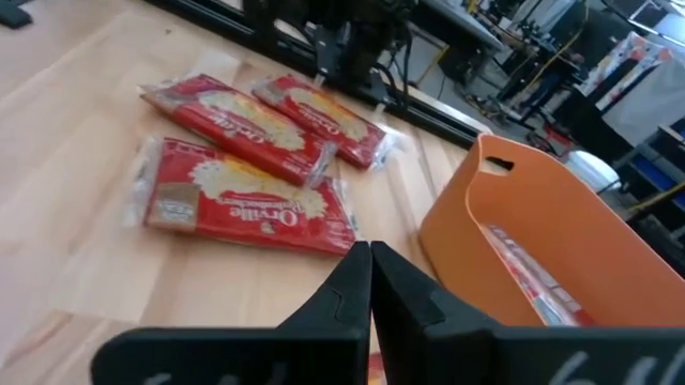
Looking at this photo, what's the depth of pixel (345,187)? About 36.5 centimetres.
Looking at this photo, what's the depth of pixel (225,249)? About 24.4 centimetres.
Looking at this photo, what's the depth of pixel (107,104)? About 28.4 centimetres.
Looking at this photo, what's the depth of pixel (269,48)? About 48.6 centimetres.
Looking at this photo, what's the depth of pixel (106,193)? About 22.9 centimetres.
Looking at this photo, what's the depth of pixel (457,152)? About 59.7 centimetres.
